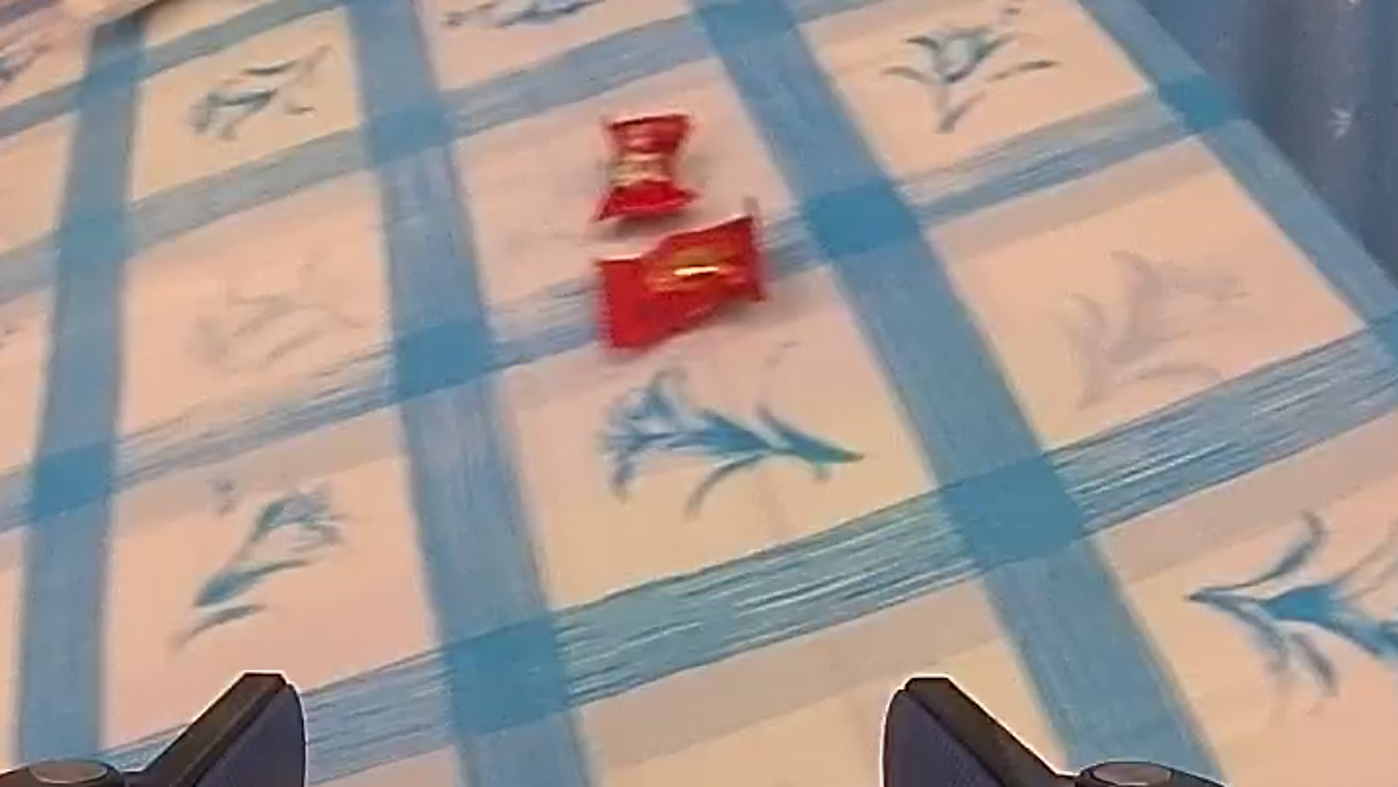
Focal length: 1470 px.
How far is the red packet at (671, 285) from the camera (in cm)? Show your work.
Real size ≈ 4.4 cm
Edge pixels: (602, 312), (757, 254)
Size in the image = √((757 - 602)² + (312 - 254)²) = 165 px
Depth = focal length × real size / size in the image = 1470 × 4.4 / 165 = 39.2 cm
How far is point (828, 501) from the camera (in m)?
0.342
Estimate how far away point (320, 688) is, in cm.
33.8
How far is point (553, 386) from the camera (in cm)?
39.0
